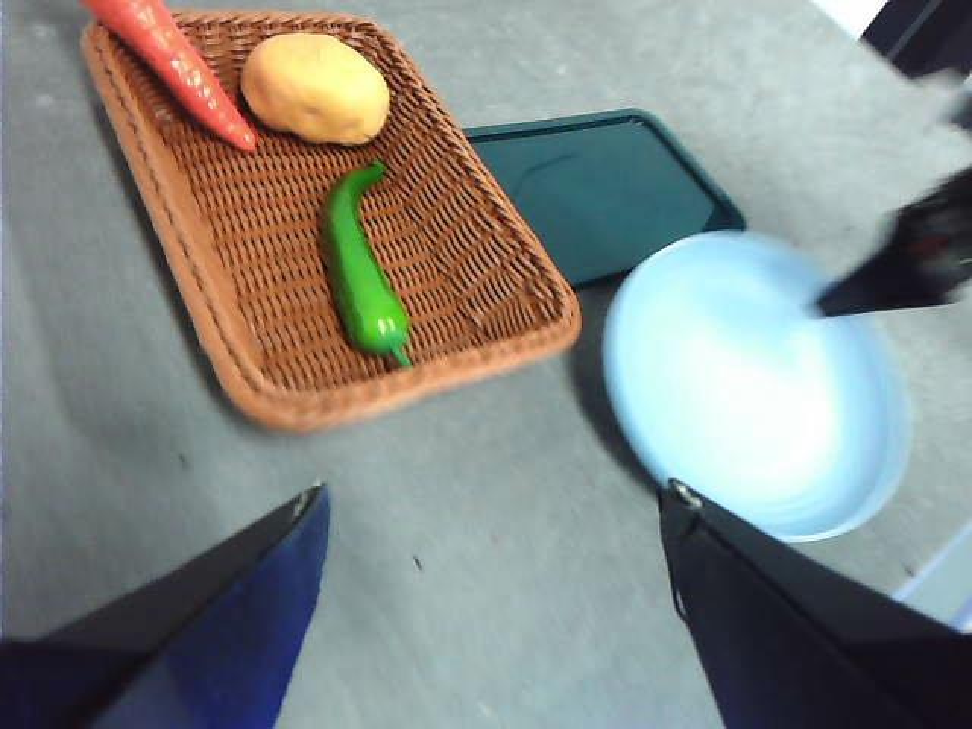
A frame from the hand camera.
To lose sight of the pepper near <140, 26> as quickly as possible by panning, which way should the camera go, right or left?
Right
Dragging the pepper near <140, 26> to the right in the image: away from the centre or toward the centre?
Toward the centre
